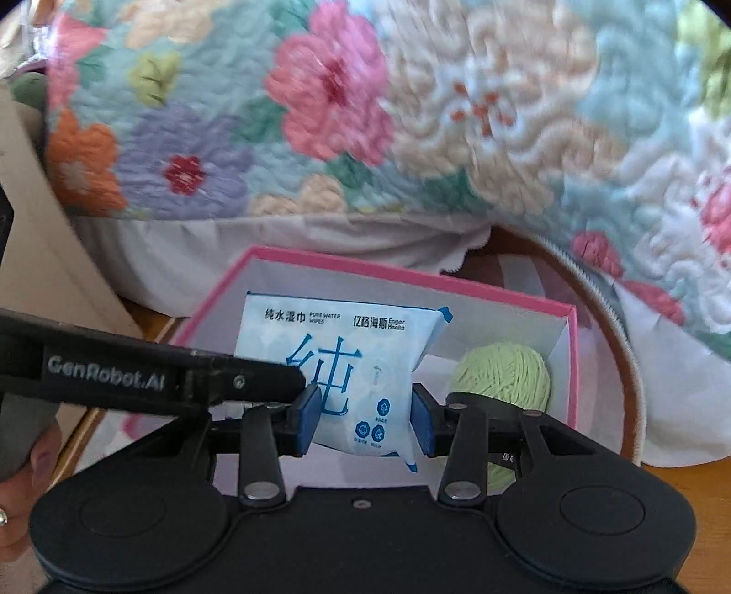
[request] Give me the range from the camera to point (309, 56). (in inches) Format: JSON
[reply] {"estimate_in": 8.9}
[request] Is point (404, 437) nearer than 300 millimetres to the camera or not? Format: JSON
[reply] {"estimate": true}
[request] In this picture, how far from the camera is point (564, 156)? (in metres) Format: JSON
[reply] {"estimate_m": 0.145}
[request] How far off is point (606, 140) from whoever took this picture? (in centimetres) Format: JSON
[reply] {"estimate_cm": 12.0}
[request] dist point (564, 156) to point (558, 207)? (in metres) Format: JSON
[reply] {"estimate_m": 0.042}
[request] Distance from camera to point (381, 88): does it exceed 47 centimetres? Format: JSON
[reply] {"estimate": false}
